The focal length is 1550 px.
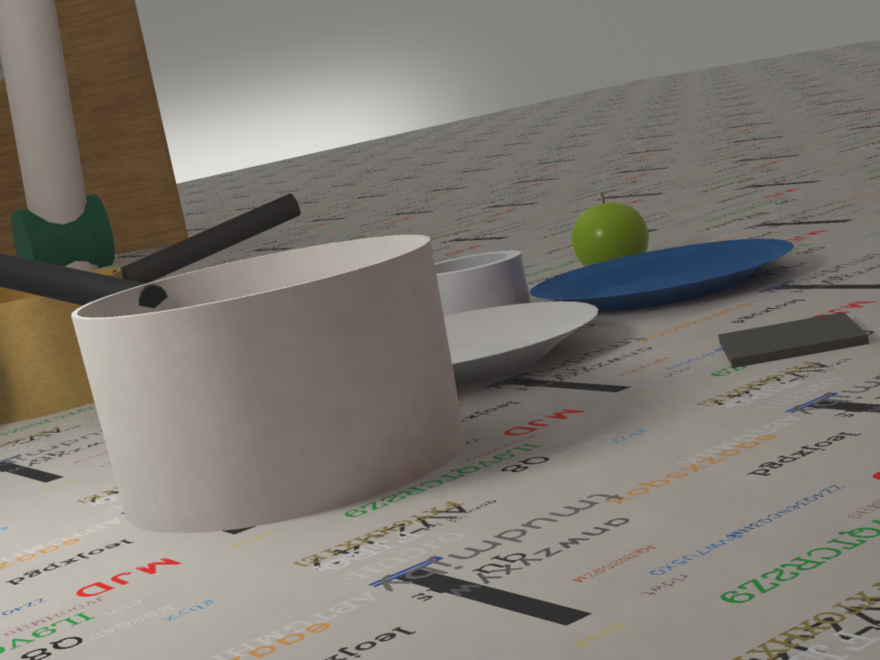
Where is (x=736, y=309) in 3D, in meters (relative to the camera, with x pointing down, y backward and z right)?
(-0.015, -1.095, 0.210)

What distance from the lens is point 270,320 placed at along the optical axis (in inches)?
29.88

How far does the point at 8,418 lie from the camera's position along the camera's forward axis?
123.5 centimetres

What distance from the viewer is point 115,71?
2746mm

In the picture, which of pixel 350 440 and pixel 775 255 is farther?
pixel 775 255

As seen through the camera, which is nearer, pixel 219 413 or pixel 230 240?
pixel 219 413

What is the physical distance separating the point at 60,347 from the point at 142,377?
0.482m

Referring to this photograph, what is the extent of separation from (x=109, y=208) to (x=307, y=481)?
7.006 ft

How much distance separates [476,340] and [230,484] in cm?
39.9

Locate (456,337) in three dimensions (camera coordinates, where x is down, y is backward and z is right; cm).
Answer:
(0.6, -115.5, 1.3)

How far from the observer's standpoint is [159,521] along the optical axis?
2.628ft

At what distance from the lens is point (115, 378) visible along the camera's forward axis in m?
0.792

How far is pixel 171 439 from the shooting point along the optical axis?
0.780 metres

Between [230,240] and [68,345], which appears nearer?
[68,345]

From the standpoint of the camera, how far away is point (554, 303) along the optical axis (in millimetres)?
1140

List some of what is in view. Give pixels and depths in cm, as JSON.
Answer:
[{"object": "tile", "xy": [792, 339], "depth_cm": 93.1}, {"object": "plate", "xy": [663, 274], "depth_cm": 129.0}]

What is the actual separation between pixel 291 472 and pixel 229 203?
3.101 meters

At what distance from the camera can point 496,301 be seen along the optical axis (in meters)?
1.231
